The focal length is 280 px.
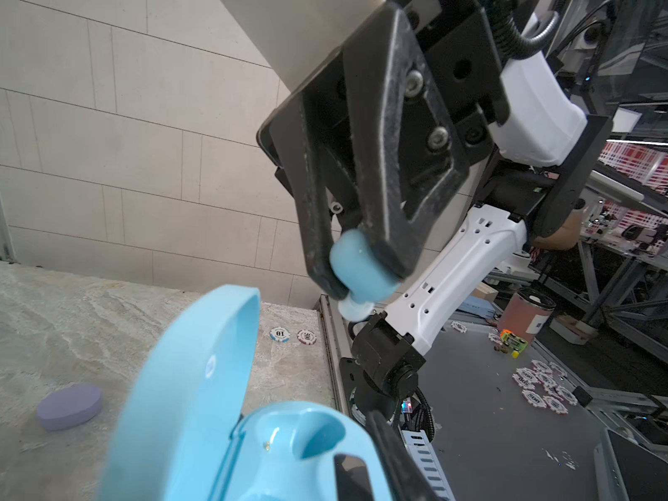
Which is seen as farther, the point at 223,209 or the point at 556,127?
the point at 223,209

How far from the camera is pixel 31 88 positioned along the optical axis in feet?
1.529

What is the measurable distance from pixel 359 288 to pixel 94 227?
73.2 cm

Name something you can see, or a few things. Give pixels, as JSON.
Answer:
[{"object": "case", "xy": [196, 390]}]

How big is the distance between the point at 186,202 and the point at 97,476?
0.462 metres

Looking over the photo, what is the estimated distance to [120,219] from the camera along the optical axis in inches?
22.57

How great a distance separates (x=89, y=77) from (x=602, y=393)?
1152mm

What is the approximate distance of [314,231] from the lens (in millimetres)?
85

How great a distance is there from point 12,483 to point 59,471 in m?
0.037

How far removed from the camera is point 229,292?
2.97 inches

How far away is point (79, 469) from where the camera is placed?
10.38 inches

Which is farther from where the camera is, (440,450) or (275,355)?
(275,355)

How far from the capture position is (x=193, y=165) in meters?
0.561

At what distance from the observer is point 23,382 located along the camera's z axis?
1.053 ft

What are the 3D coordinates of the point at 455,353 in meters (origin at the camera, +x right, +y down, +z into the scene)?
(0.267, 0.217, 0.646)

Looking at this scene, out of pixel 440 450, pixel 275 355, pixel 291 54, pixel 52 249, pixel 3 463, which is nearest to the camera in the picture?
pixel 291 54

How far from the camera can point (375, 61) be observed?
0.309 feet

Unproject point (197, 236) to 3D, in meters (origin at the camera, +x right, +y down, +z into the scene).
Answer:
(-0.317, -0.029, 0.615)
